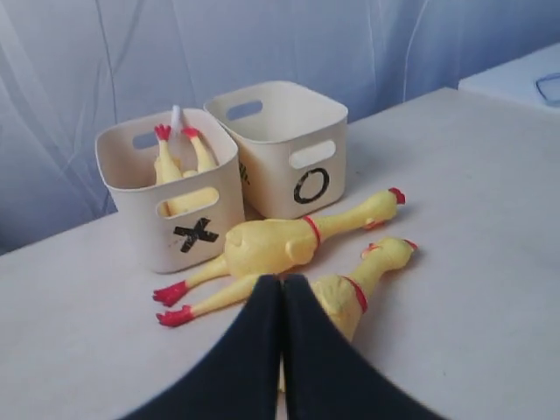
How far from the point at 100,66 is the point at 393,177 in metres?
0.560

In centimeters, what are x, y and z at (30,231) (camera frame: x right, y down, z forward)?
(-49.6, 8.2, 86.8)

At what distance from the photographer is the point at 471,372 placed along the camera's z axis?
1.407ft

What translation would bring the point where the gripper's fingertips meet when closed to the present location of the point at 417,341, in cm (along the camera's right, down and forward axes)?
(14.7, 13.0, 34.6)

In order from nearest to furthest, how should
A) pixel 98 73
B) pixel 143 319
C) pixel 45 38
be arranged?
pixel 143 319 → pixel 45 38 → pixel 98 73

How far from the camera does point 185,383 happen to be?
6.8 cm

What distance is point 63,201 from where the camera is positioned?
2.845ft

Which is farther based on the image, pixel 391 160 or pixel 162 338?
pixel 391 160

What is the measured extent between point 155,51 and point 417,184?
539mm

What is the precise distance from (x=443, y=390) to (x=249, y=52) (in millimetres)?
732

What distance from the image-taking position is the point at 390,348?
461 mm

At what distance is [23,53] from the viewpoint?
28.16 inches

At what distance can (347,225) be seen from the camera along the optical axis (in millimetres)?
601

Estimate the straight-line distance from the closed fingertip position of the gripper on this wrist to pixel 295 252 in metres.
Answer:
0.428

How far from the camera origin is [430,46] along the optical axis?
3.881 feet

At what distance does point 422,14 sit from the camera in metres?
1.118

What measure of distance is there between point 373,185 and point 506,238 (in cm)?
22.5

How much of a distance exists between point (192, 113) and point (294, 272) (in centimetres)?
33.5

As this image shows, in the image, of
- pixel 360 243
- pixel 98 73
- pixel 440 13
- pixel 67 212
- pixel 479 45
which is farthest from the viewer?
pixel 479 45

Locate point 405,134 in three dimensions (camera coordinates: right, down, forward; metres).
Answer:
(0.267, -0.118, 0.910)

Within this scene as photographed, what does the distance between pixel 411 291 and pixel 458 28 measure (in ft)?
3.111

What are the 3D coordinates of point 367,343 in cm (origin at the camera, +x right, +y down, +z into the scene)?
(9.6, 16.6, 47.0)

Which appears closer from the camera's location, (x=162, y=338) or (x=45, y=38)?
(x=162, y=338)

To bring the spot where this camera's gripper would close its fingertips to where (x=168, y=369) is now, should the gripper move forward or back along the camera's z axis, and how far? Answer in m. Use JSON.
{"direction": "forward", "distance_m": 0.350}

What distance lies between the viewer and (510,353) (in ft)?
1.451

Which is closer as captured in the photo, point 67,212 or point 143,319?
point 143,319

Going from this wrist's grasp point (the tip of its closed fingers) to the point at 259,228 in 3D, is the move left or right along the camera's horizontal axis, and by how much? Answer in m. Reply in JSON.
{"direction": "left", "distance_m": 0.026}
